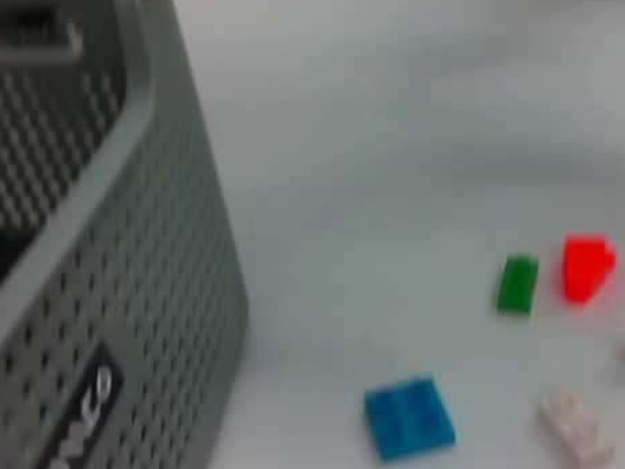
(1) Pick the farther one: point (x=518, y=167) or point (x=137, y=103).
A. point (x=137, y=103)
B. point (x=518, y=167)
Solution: B. point (x=518, y=167)
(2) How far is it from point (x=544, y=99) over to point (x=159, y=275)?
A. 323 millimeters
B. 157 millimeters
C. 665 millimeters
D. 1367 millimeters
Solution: A. 323 millimeters
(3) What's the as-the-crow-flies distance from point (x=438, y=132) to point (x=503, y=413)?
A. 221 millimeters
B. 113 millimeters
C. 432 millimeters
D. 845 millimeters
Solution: A. 221 millimeters
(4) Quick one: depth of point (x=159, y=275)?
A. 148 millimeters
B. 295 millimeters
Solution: B. 295 millimeters
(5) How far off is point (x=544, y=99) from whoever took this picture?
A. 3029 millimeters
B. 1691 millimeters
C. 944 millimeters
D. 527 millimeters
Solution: D. 527 millimeters
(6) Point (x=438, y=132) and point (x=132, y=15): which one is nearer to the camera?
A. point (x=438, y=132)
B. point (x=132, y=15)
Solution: B. point (x=132, y=15)
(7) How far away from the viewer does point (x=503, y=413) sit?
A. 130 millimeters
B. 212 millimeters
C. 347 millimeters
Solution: C. 347 millimeters
